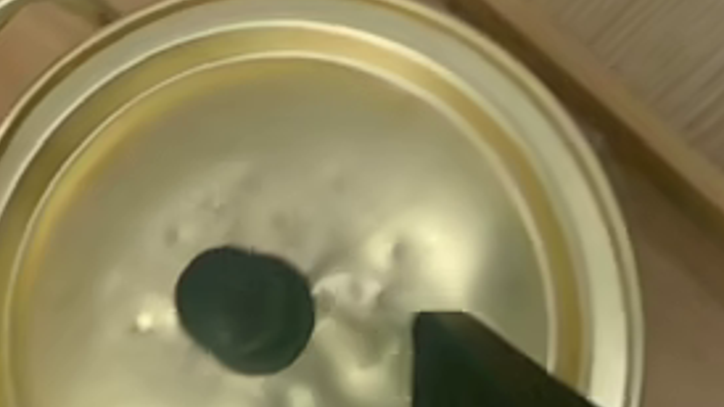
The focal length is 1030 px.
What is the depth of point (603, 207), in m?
0.228
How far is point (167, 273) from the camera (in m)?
0.250
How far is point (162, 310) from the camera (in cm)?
24.6
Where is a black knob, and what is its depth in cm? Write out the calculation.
Position in the image: (247, 305)
Edge pixels: (211, 352), (281, 259)
Apparent size = √((281 − 211)² + (352 − 259)²) = 116 px
True size ≈ 2.5 cm
Depth = focal length × true size / apparent size = 1030 × 2.5 / 116 = 22.2 cm
